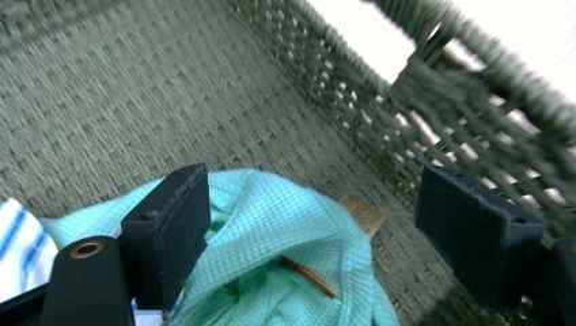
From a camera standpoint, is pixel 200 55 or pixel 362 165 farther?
pixel 200 55

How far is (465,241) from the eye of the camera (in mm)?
77

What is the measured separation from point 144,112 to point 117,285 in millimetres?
169

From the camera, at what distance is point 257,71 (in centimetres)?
21.1

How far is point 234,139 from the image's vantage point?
0.194 m

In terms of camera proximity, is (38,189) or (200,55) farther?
(200,55)

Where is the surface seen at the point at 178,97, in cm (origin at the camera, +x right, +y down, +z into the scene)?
(-7.5, -4.5, 20.2)

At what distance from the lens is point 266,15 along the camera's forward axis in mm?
184

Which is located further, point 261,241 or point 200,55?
point 200,55

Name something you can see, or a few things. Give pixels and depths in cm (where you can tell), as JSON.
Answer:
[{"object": "teal cloth", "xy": [285, 230], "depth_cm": 14.0}, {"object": "striped cloth", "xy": [16, 245]}]

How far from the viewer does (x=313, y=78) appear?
7.15 inches

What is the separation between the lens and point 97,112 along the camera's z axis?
196mm

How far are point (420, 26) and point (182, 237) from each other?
0.097m

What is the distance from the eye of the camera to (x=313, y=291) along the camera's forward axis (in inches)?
5.74

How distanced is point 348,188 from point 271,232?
0.225 feet

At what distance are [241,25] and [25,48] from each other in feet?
0.506

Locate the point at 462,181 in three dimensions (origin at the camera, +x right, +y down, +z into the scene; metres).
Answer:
(0.048, 0.005, 0.082)

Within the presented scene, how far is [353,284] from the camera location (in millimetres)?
141
